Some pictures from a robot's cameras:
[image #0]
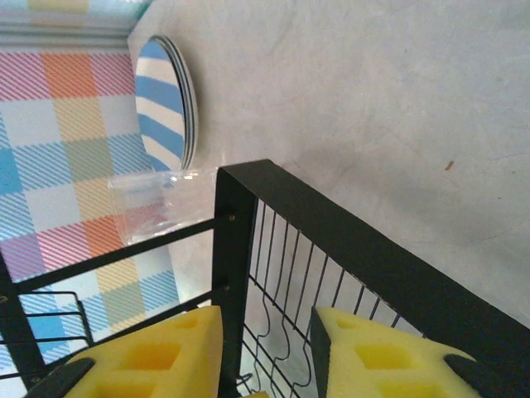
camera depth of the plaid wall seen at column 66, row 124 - 26.7 inches
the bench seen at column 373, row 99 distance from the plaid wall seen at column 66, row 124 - 26.5 inches
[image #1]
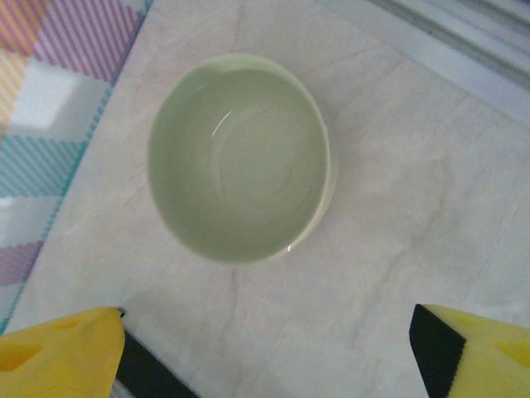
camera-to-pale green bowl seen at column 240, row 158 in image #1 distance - 12.2 inches
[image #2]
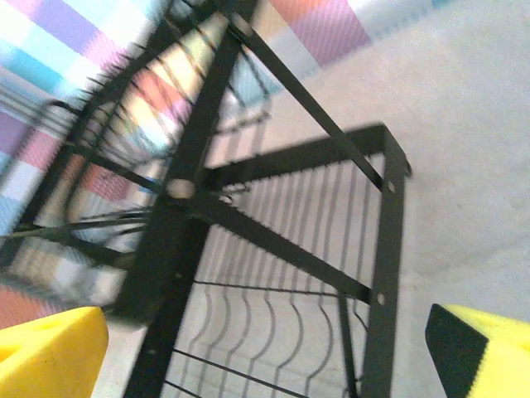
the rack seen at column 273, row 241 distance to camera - 6.7 inches
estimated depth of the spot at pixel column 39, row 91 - 27.7 inches
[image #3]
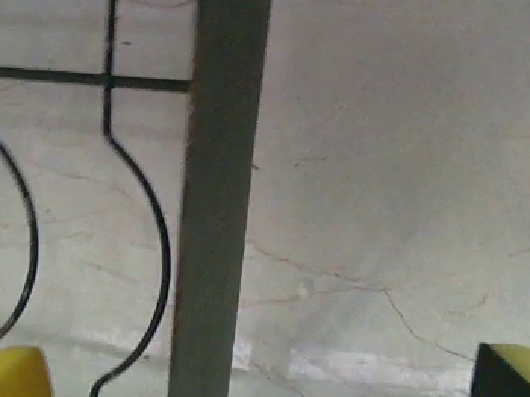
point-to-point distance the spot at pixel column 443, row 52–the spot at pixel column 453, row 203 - 1.4 inches
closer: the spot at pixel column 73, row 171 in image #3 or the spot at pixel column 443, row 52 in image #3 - the spot at pixel column 443, row 52 in image #3
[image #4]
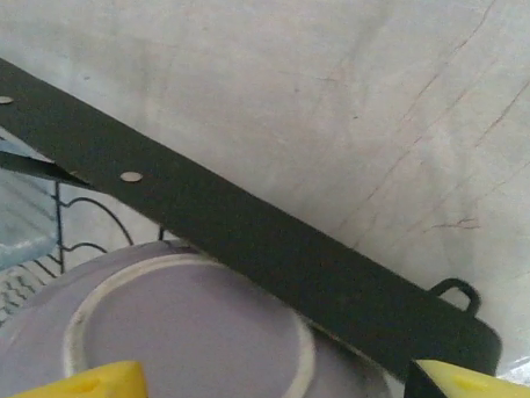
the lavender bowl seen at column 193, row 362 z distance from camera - 5.0 inches
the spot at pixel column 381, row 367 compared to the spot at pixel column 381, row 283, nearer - the spot at pixel column 381, row 367
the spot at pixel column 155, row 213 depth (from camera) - 6.8 inches
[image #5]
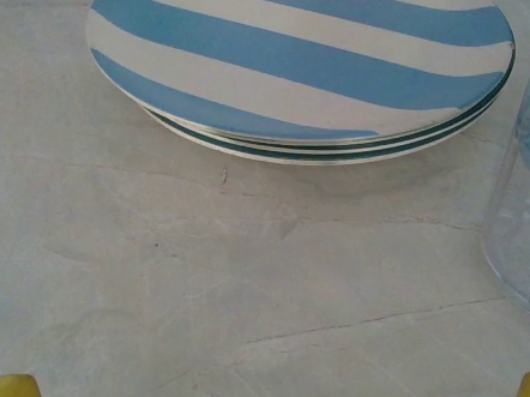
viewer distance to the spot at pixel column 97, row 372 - 6.1 inches
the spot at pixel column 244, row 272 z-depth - 7.1 inches
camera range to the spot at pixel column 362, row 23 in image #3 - 5.6 inches
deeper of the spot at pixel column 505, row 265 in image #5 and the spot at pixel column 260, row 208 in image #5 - the spot at pixel column 260, row 208 in image #5
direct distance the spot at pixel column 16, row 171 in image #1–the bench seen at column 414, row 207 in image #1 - 16.8 inches
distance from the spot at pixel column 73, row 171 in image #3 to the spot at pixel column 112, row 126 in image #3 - 0.7 inches
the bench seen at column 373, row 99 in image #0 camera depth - 8.7 inches
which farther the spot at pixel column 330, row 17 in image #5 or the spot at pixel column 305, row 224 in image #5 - the spot at pixel column 330, row 17 in image #5
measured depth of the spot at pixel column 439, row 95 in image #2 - 13.7 inches
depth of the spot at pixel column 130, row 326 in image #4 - 5.2 inches
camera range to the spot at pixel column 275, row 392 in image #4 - 4.8 inches
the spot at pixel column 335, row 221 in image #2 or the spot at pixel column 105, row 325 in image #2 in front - the spot at pixel column 105, row 325 in image #2
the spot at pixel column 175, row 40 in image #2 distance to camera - 9.9 inches
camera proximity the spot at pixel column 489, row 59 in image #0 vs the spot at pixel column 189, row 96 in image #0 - the spot at pixel column 489, row 59 in image #0
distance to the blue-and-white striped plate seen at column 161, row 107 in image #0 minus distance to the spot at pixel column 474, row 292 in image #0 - 11.5 inches
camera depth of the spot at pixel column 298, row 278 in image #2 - 14.4 inches
